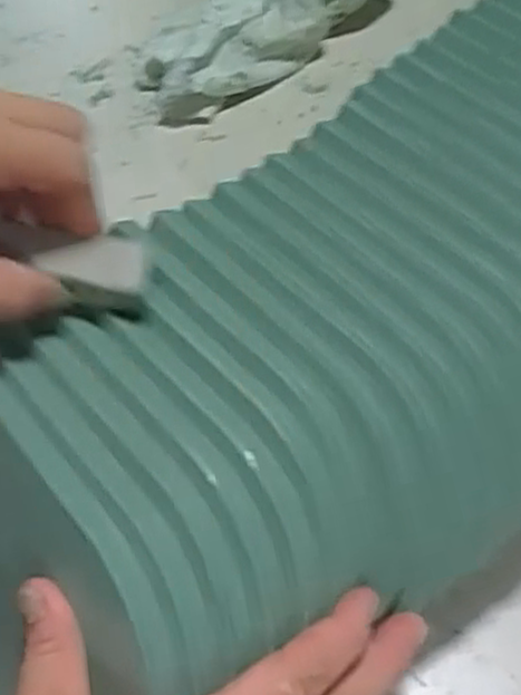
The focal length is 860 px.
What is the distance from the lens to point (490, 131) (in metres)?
0.40

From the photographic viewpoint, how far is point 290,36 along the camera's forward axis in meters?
0.58

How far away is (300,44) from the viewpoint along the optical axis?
1.912ft

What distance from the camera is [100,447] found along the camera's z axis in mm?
318

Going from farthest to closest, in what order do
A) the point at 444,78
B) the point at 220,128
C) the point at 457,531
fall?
the point at 220,128
the point at 444,78
the point at 457,531

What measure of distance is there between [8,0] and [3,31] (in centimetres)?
3.0

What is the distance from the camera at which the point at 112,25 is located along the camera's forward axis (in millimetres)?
639

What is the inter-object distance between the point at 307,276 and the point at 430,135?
3.62 inches

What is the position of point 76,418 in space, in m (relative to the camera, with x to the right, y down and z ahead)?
(-0.070, 0.026, 0.323)

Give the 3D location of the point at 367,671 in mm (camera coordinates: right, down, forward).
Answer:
(37, 113, 319)

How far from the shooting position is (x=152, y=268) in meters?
0.35

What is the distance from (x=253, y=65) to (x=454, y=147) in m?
0.23

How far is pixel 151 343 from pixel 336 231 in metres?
0.10

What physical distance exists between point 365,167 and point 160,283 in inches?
4.28

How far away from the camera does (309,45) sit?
58.8 cm

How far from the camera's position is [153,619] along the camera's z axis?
298 mm

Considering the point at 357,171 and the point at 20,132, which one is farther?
the point at 357,171

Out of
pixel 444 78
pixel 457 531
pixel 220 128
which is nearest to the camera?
pixel 457 531

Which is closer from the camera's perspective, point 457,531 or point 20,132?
point 20,132

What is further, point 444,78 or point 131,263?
point 444,78

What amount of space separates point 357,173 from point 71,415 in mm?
165

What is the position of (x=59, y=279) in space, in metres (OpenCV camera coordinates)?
(-0.078, -0.027, 0.327)

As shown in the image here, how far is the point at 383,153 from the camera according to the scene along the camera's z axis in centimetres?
38.9
